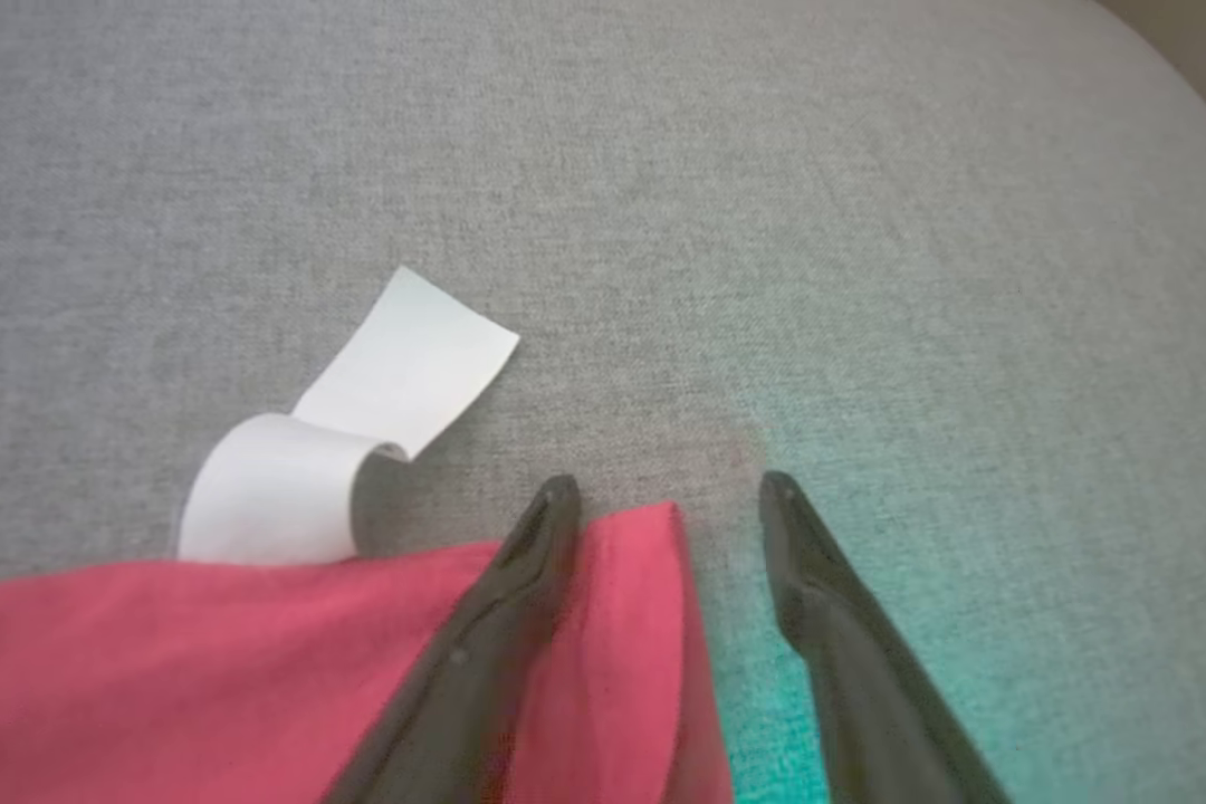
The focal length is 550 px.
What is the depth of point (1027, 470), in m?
0.121
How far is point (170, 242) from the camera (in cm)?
10.1
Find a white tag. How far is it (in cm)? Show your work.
Location: (422, 355)
Opposite edges: (236, 561), (447, 295)
Size in the image = √((447 - 236)² + (561 - 295)²) = 340 px
Real size ≈ 5.8 cm
Distance from the camera = focal length · real size / size in the image = 550 · 5.8 / 340 = 9.4 cm
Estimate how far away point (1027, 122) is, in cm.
17.3
